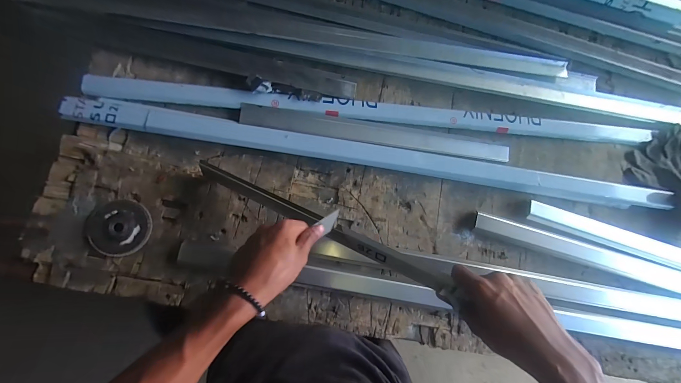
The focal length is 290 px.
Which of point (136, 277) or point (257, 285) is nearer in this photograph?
point (257, 285)

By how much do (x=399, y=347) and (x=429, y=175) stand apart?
1.04 metres

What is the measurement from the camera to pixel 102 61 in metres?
0.52

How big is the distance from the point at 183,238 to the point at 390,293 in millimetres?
386

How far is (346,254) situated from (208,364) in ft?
0.99

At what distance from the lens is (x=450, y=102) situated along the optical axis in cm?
60.7

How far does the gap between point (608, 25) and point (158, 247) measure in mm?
1059

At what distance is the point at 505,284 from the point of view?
1.060 feet

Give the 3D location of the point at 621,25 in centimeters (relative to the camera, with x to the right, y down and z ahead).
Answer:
(64.3, -38.0, 65.9)

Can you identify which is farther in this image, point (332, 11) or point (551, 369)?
point (332, 11)

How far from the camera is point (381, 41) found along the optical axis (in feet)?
1.93

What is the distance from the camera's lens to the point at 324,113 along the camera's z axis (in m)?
0.56

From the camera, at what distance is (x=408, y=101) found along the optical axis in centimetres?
59.6

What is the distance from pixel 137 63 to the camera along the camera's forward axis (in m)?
0.54

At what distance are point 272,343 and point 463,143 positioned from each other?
51.0cm

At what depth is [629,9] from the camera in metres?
0.64

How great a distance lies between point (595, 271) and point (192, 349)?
72.0 centimetres

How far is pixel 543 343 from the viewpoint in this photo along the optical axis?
0.28 m

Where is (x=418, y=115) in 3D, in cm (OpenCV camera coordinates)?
(15.8, -15.5, 58.5)

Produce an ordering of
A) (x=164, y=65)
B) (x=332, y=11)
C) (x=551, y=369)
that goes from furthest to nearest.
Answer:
(x=332, y=11)
(x=164, y=65)
(x=551, y=369)

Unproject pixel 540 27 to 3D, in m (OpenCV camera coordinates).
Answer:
(0.450, -0.369, 0.648)

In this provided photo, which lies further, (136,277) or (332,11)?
(332,11)

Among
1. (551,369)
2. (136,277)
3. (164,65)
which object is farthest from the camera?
(164,65)
